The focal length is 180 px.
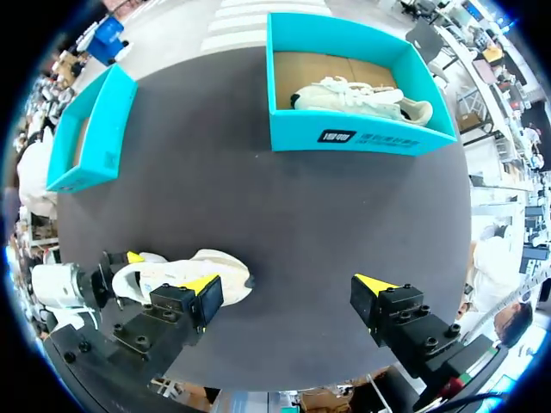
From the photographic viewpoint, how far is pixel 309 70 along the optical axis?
1.107 ft

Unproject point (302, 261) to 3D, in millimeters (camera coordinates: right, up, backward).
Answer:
(29, -95, -340)

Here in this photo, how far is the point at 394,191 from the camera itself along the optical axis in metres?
0.355

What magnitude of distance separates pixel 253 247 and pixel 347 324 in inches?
11.14

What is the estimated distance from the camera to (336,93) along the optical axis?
0.873 ft

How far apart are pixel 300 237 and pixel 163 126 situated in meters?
0.403

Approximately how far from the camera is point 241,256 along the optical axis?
13.02 inches

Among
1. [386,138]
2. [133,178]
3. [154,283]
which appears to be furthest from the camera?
[133,178]

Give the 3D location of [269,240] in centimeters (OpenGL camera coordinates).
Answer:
(-3.5, -5.4, -33.5)

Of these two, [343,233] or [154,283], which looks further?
[343,233]

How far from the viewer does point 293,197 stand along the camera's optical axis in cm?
33.9

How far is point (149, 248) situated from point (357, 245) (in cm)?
45.4

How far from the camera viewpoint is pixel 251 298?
0.332m

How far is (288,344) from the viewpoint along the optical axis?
0.337 m

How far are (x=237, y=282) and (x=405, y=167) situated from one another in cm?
43.1

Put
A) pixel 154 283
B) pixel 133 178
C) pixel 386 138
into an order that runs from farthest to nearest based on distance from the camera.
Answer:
1. pixel 133 178
2. pixel 386 138
3. pixel 154 283

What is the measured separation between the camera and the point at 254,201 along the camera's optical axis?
0.333m

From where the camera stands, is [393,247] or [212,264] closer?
[212,264]

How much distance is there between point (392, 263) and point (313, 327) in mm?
228

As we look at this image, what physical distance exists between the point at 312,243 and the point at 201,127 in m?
0.332

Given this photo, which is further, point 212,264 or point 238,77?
point 238,77

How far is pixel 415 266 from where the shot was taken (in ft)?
1.184

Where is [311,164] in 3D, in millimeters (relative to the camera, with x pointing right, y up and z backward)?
(46, 91, -341)
